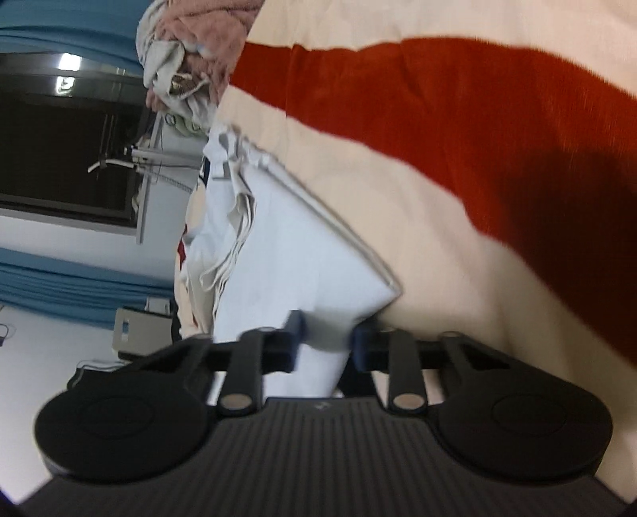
The surface at column 182, row 305 and the surface at column 181, row 140 sit about 1132 millimeters from each other.
From where the picture was taken, the surface at column 182, row 305 is about 594 millimeters away.
Of the surface at column 159, row 185 and the surface at column 493, row 323, the one sitting further away is the surface at column 159, row 185.
A straight line from the surface at column 159, row 185 to the surface at column 471, row 210 would be 1796 millimeters long.
Looking at the surface at column 342, row 107 and the surface at column 471, row 210, the camera sits closer to the surface at column 471, row 210.
The surface at column 181, row 140 lies at roughly 1373 millimeters from the camera.
Judging by eye, the surface at column 327, row 229 is 170 millimeters from the camera.
The surface at column 327, row 229 lies at a distance from the surface at column 342, row 107 of about 101 millimeters.
